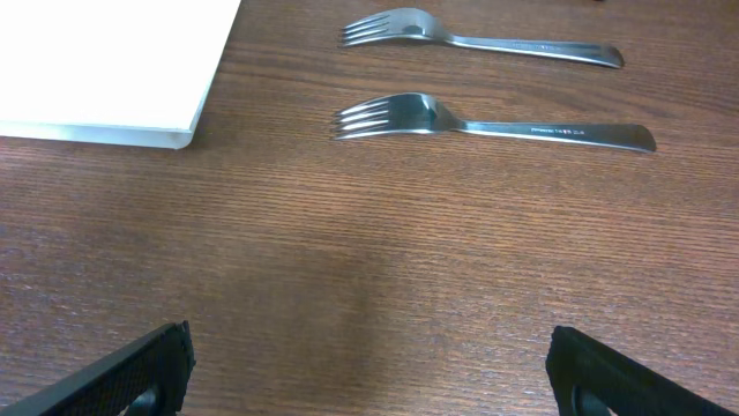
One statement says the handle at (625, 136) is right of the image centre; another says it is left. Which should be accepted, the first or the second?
The first.

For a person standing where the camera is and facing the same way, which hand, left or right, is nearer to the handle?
Right.

